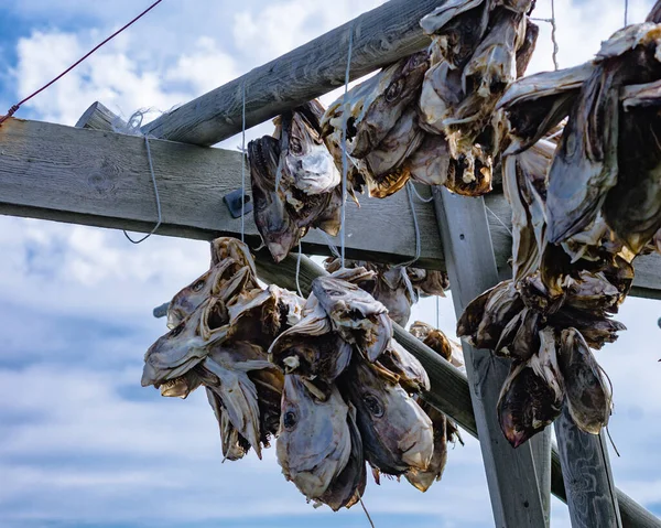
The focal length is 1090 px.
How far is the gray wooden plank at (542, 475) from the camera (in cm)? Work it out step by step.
Edges: (542, 431), (545, 527)
True span ≈ 26.0 cm
Apparent span = √((545 − 542)² + (527 − 431)²) = 96 px
Depth = focal length × true span ÷ apparent span = 1090 × 26.0 ÷ 96 = 295.2 cm
